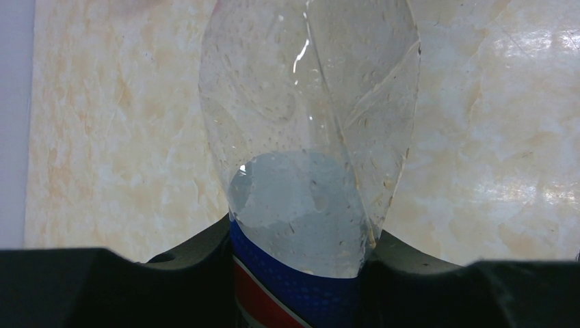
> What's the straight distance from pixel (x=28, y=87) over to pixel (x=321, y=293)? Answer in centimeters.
63.9 centimeters
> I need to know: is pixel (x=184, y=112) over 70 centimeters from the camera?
no
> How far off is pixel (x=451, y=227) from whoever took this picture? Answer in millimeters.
204 millimeters
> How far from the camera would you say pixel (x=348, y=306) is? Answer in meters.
0.088 meters
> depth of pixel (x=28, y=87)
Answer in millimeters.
488 millimeters
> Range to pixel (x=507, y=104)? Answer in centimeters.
18.9 centimeters
